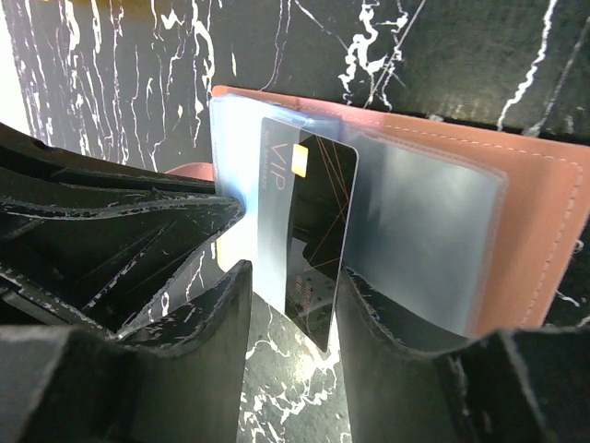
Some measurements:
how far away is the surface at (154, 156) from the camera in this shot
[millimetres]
Around 251 millimetres.
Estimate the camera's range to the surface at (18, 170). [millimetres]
127 millimetres, roughly.
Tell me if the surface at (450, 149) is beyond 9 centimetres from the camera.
yes
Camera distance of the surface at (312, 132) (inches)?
Depth: 5.1 inches.
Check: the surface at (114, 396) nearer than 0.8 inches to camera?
no
